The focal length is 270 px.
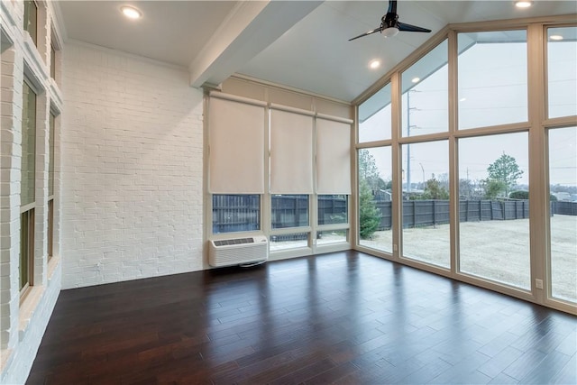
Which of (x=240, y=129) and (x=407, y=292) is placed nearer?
(x=407, y=292)

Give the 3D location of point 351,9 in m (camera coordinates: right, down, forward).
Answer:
(0.81, -2.36, 3.46)

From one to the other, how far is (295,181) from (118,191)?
2.83m

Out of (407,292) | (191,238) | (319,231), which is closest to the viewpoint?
(407,292)

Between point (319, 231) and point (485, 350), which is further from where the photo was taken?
point (319, 231)

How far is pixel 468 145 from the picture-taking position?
400 centimetres

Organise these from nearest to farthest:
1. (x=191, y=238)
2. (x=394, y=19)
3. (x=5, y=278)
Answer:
1. (x=5, y=278)
2. (x=394, y=19)
3. (x=191, y=238)

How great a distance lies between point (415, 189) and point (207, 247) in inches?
144

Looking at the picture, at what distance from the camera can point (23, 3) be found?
185cm

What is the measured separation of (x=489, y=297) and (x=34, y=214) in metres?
4.85

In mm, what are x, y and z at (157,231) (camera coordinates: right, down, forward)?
(-1914, 566, 3922)

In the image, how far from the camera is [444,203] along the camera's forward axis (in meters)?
4.30

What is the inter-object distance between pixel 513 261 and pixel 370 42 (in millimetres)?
3696

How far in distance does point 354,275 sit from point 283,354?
2.21 meters

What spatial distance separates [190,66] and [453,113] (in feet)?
13.3

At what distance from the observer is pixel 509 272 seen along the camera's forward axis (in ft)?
11.6

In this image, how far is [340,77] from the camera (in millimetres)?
4906

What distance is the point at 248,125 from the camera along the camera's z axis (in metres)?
4.56

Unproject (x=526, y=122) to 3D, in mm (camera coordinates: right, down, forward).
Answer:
(2971, -876, 3350)

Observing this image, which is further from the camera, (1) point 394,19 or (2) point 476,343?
(1) point 394,19

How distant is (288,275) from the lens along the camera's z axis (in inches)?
162

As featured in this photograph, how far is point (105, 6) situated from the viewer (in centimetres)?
280

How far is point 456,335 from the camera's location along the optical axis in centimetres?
243
